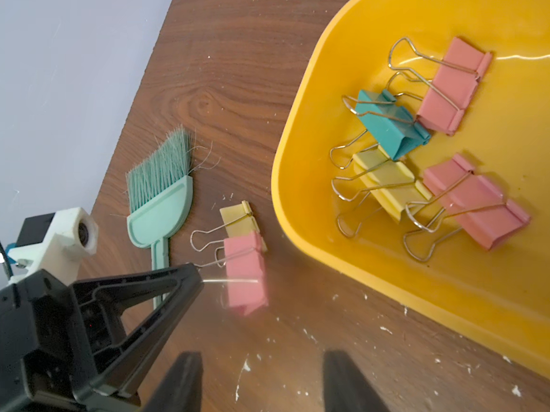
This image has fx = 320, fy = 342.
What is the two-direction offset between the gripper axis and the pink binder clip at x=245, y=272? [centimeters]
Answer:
0.1cm left / 8.9cm down.
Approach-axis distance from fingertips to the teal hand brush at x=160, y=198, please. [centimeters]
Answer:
28.6cm.
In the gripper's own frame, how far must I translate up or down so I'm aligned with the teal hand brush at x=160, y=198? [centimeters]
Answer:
9.9cm down.
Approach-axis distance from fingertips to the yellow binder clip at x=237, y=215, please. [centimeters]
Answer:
19.6cm.
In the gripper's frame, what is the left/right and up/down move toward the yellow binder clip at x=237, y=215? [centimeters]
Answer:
0.9cm left / 6.7cm down.
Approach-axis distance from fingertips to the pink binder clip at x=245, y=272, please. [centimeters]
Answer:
14.6cm.
